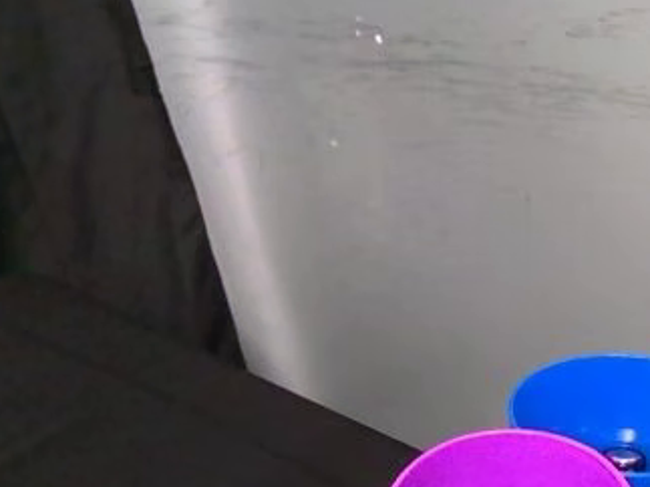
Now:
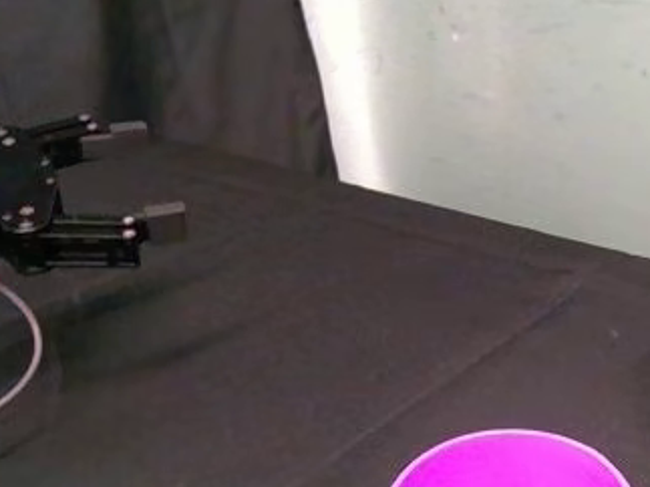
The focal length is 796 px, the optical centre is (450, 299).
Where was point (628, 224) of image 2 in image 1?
[521, 346]
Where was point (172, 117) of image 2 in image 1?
[26, 237]
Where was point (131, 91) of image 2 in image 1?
out of view
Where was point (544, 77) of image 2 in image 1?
[426, 193]
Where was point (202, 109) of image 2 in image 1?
[61, 225]
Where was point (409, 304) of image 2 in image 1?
out of view
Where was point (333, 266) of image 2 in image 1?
out of view
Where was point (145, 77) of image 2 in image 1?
out of view
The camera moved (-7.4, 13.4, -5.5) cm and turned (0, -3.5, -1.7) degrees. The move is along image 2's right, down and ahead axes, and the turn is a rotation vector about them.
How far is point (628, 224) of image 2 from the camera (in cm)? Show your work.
Same point in image 1: (521, 346)
Lens distortion: small
Without the rotation = (521, 346) rotated by (0, 3.5, 1.7) degrees = (569, 349)
Parallax in y = 349 - 224 = 125 px
Pixels from centre = 349 - 299 = 50 px
Depth = (focal length * move down - pixels from centre * move ahead) / parallax = (796 * 13.4 - 50 * (-5.5)) / 125 = (10666.4 - (-275)) / 125 = 10941.4 / 125 = 87.5 cm
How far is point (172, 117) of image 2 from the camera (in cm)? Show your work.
Same point in image 1: (26, 237)
Lens distortion: small
Without the rotation = (26, 237) rotated by (0, 3.5, 1.7) degrees = (88, 227)
Parallax in y = 227 - 117 = 110 px
Pixels from centre = 227 - 299 = -72 px
Depth = (focal length * move down - pixels from centre * move ahead) / parallax = (796 * 13.4 - (-72) * (-5.5)) / 110 = (10666.4 - 396) / 110 = 10270.4 / 110 = 93.4 cm
